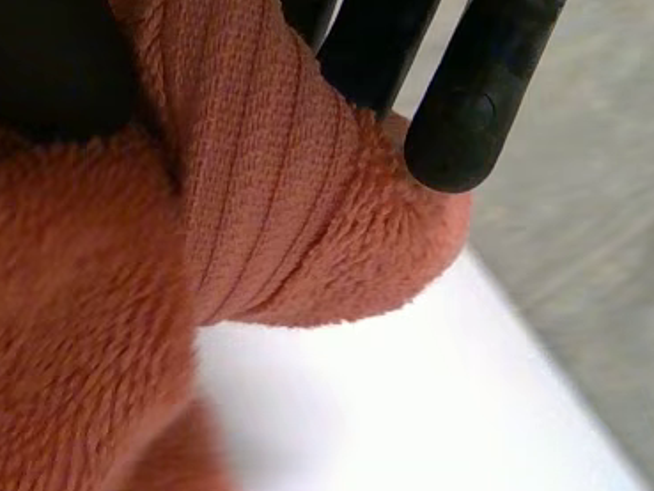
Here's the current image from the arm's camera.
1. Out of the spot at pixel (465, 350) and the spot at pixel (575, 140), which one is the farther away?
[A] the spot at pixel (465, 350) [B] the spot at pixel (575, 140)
B
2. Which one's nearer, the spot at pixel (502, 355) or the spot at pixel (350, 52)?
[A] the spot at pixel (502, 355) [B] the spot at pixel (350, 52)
B
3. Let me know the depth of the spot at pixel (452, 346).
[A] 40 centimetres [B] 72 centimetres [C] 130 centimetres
A
